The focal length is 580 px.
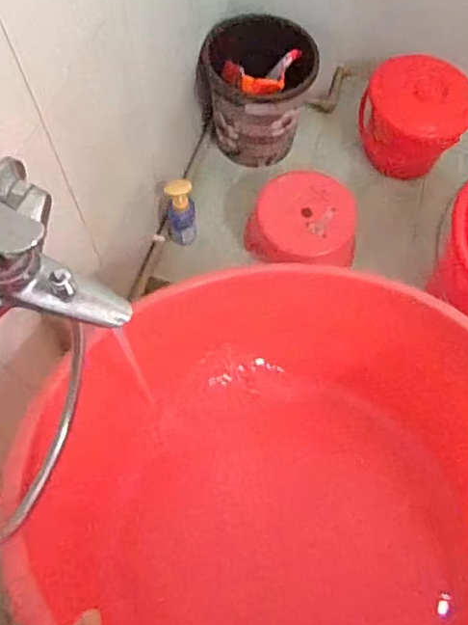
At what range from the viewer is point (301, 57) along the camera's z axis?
4.266 ft

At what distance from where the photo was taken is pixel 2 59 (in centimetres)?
59.6

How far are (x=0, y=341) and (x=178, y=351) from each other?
0.826 feet

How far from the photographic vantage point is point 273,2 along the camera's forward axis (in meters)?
1.39

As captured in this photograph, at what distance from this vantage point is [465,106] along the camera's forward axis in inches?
52.05

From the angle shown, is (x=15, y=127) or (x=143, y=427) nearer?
(x=15, y=127)

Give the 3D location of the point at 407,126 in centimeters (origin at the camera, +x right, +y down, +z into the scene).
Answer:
(42.9, -46.2, 134.9)

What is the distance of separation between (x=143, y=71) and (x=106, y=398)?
1.857 feet

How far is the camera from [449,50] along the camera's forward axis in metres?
1.47

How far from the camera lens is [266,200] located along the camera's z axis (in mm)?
1296

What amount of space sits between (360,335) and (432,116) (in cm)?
72.7

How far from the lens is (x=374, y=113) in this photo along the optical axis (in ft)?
4.55

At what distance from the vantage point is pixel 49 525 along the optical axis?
82.1 centimetres

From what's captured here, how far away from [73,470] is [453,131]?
3.683 feet

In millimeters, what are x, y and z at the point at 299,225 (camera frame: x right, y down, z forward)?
(151, -205, 1278)

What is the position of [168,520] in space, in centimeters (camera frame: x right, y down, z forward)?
(-8.7, 27.7, 87.8)

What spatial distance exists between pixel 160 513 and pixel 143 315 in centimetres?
27.8

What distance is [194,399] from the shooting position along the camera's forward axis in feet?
3.03

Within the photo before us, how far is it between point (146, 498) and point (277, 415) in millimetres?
218

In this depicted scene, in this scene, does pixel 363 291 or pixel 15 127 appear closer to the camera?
pixel 15 127
